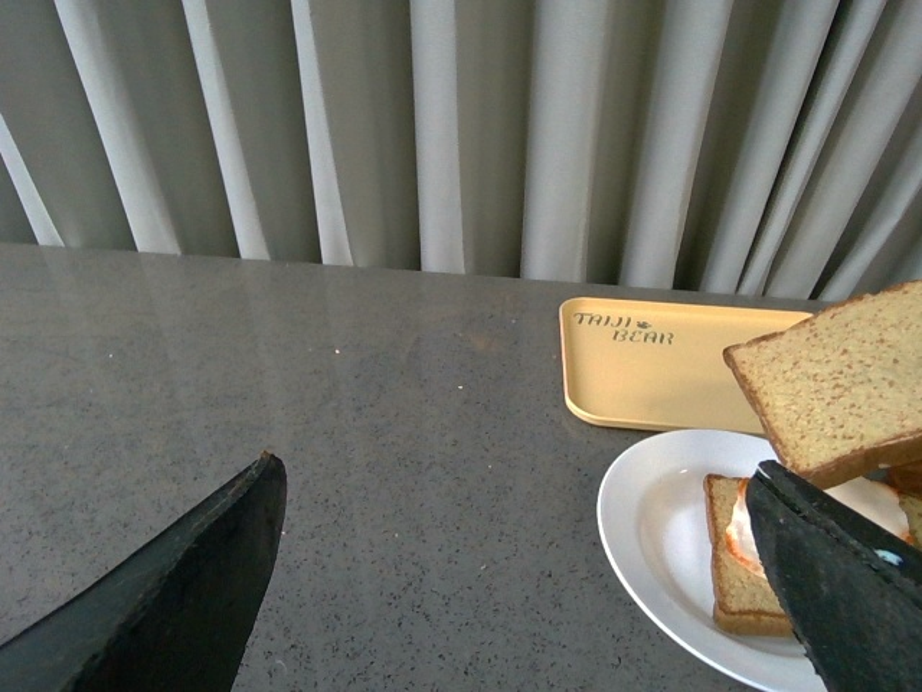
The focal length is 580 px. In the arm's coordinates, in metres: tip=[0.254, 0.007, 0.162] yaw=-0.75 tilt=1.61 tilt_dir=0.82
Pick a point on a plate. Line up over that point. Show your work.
Plate: at (649, 532)
Spot straight below the gripper: below the picture
Gap right in the picture ~ 0.123 m
Gap up in the picture ~ 0.201 m
Picture right, in the arm's axes = (cos(yaw), sin(yaw)) = (cos(-0.75), sin(-0.75)) = (0.732, -0.682)
Picture up, in the arm's axes = (-sin(yaw), cos(yaw)) = (0.682, 0.732)
Move = gap right * picture right + gap up * picture up = 0.123 * (0.732, -0.682) + 0.201 * (0.682, 0.732) = (0.227, 0.063) m
Goal = tip + move = (0.254, 0.007) + (0.227, 0.063) = (0.481, 0.070) m
Distance to move = sqrt(0.227**2 + 0.063**2) = 0.236 m
Lined up before moving (within 0.02 m)? 0.236 >= 0.02, so no
